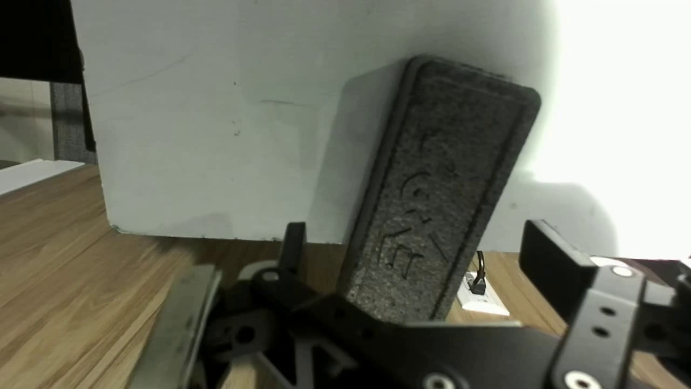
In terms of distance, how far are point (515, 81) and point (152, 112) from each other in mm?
166

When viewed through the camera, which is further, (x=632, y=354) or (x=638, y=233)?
(x=638, y=233)

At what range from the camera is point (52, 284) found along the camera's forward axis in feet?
1.982

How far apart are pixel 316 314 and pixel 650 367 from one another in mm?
716

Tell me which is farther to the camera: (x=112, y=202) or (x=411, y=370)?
(x=112, y=202)

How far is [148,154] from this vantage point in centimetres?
19.2

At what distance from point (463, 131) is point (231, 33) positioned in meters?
0.108

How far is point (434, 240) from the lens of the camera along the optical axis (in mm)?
178

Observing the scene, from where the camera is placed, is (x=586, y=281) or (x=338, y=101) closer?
(x=586, y=281)

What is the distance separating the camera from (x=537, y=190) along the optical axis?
0.190 meters

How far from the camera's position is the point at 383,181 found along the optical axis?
173mm

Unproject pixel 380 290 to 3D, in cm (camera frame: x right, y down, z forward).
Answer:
(1.7, 4.5, 18.6)

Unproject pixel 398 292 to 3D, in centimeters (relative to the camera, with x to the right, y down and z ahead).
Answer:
(2.5, 4.6, 18.6)

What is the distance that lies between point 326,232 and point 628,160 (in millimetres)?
146

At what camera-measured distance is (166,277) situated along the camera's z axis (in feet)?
2.184

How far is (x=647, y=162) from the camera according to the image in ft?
0.600

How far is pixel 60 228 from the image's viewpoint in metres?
0.777
